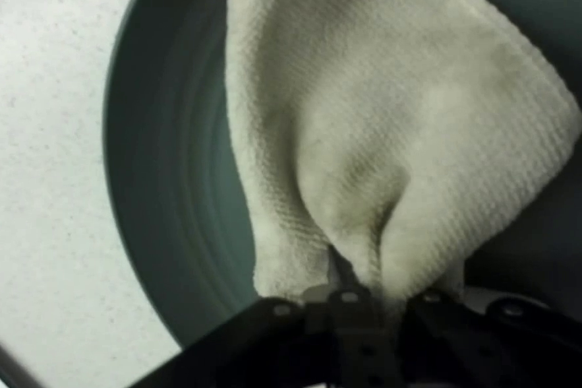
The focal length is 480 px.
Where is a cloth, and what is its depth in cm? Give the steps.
Pixel: (413, 115)
Opposite edges: (231, 140), (577, 140)
Size in the image = 577 − 231 = 346 px
True size ≈ 10.1 cm
Distance = focal length × true size / size in the image = 480 × 10.1 / 346 = 14.0 cm
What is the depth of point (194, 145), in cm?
21.4
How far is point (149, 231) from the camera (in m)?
0.228
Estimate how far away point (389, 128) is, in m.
0.153
